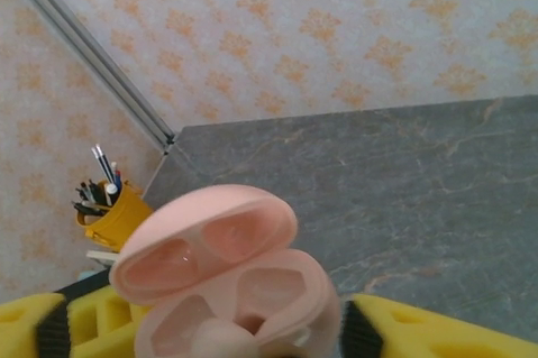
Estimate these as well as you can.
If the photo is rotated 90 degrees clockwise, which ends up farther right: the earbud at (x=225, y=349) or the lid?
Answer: the lid
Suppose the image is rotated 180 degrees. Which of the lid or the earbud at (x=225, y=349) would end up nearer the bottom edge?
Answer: the lid
